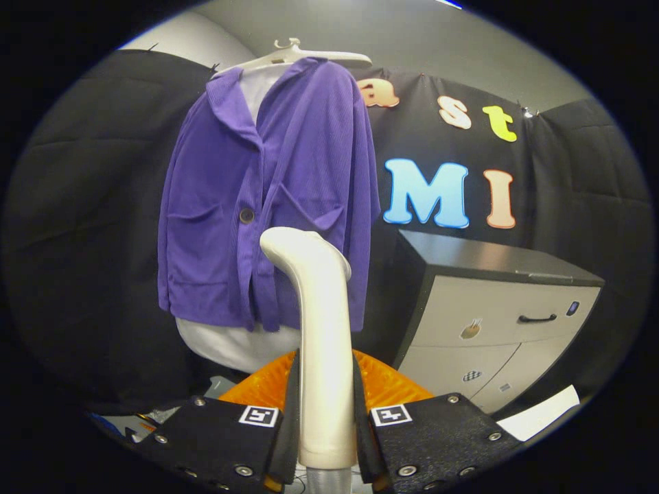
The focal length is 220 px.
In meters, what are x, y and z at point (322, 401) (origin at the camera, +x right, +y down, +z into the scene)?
(-0.003, 0.081, 0.080)

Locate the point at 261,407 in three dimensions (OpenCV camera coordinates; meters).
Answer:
(-0.025, 0.069, 0.060)

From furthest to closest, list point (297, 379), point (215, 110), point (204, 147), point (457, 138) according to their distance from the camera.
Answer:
point (457, 138), point (204, 147), point (215, 110), point (297, 379)

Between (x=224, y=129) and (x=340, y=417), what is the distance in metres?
0.420

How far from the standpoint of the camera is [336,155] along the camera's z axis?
30.5 cm

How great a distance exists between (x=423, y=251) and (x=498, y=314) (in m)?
0.189

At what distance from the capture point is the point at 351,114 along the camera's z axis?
11.74 inches

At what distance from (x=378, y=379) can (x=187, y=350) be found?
115.8 centimetres

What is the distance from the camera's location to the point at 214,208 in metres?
0.330

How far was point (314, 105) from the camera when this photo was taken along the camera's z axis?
11.43 inches

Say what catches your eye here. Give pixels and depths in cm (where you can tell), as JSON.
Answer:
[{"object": "garment steamer", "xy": [318, 328]}, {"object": "white hanger", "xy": [290, 55]}, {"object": "purple jacket", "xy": [270, 199], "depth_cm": 29.2}, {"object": "cabinet", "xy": [489, 309], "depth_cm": 28.3}, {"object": "white garment", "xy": [235, 343], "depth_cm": 33.3}]

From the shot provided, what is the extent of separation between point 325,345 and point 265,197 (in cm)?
25.8

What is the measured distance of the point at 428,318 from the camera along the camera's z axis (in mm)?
300

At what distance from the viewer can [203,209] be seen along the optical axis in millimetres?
332

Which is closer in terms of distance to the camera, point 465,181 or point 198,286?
point 198,286

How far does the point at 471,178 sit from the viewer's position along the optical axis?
0.763 meters

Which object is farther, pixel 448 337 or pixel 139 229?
pixel 139 229

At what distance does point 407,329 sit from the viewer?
12.22 inches
